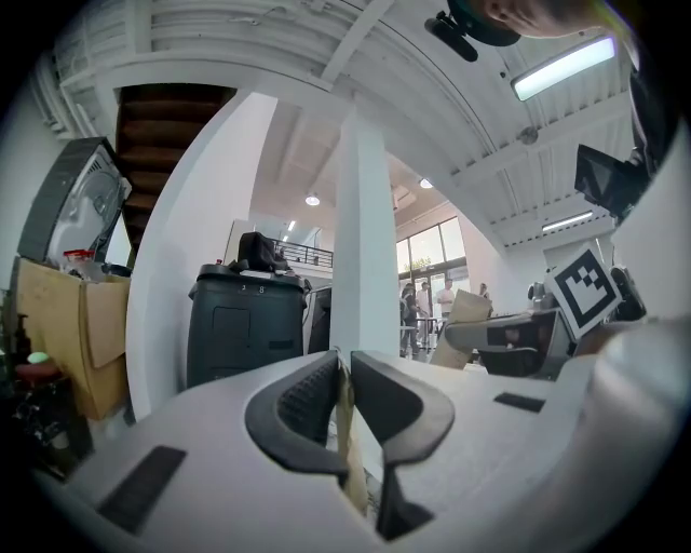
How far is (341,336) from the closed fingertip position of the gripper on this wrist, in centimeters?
55.3

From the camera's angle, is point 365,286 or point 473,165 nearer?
point 365,286

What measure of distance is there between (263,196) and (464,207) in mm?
5763

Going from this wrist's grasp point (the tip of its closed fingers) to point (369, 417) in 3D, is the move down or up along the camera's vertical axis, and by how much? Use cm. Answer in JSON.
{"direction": "down", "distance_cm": 3.4}

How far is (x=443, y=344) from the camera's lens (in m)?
0.180

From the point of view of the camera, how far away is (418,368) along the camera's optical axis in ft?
0.234

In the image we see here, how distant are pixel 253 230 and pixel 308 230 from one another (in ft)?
16.117

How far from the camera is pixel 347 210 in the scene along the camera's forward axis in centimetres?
73.8

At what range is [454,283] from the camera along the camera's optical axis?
5.101 m

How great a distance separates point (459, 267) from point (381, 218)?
5.713 meters

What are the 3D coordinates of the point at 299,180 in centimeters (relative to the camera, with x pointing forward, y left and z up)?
(505.6, 158.0, 324.0)

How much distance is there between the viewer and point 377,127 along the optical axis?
0.904m

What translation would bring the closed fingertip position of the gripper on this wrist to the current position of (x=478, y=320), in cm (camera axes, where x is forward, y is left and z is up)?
(5.1, -15.3, -0.2)

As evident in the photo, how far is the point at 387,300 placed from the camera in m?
0.620

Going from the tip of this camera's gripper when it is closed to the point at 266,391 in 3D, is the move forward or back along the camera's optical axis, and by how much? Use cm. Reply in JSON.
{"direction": "back", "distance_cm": 5.5}

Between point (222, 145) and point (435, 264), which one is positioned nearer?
point (222, 145)

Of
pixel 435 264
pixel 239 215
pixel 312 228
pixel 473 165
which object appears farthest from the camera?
pixel 312 228

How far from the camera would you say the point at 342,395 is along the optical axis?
3.76 inches

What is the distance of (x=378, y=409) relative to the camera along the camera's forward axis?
74mm

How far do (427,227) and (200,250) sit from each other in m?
7.010

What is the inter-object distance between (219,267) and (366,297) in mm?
581

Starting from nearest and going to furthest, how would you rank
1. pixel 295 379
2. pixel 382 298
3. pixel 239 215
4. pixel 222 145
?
pixel 295 379 < pixel 382 298 < pixel 222 145 < pixel 239 215

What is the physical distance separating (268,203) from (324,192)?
6.815 feet

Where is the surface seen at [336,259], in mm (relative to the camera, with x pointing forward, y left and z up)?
(770, 44, 71)

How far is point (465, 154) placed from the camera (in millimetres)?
1404

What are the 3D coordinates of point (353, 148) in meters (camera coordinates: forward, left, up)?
(0.777, -0.045, 0.707)

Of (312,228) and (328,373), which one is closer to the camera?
(328,373)
